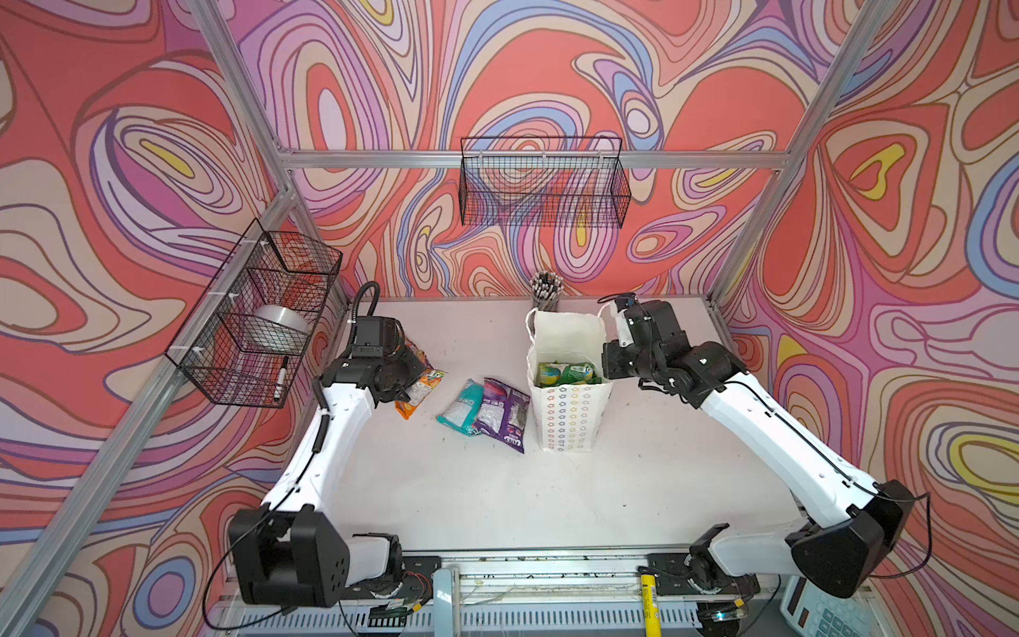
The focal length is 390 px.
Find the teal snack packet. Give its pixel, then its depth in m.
(463, 415), 0.931 m
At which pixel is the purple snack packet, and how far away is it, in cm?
(503, 409), 92.3 cm
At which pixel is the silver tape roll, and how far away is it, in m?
(273, 327), 0.711 m
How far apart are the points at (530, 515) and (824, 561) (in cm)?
51.7
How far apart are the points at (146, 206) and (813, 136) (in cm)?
129.0
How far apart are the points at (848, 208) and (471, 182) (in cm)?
82.5
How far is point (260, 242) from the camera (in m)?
0.812
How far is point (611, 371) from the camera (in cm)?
67.6
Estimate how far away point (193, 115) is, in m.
0.689
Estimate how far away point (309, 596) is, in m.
0.409
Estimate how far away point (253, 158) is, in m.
0.854
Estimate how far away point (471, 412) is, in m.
0.932
